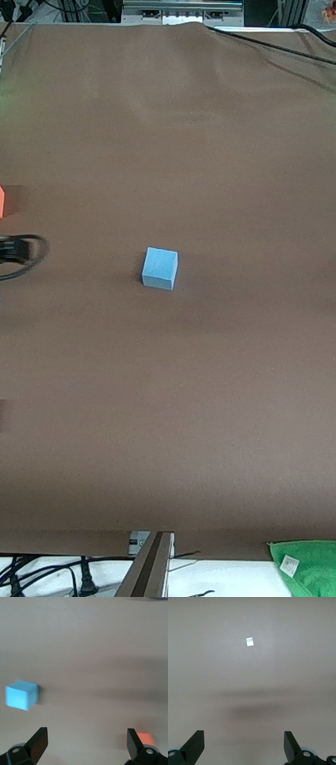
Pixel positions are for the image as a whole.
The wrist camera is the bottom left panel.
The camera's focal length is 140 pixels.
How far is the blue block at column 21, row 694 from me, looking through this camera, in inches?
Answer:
Looks like 14.7 in.
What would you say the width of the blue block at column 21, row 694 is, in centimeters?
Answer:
Approximately 9.7 cm.
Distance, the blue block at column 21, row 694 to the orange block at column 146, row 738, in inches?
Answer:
Straight line: 15.6 in.
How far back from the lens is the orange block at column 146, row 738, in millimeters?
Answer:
The camera is 427 mm from the orange block at column 146, row 738.
